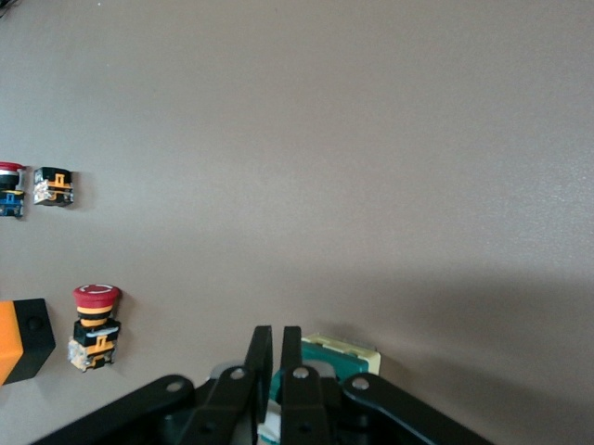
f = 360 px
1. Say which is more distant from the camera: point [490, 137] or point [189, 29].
point [189, 29]
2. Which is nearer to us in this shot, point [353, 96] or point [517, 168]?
point [517, 168]
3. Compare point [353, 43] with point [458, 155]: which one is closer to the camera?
point [458, 155]
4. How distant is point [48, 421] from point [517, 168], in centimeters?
54 cm
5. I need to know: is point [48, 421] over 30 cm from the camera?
yes
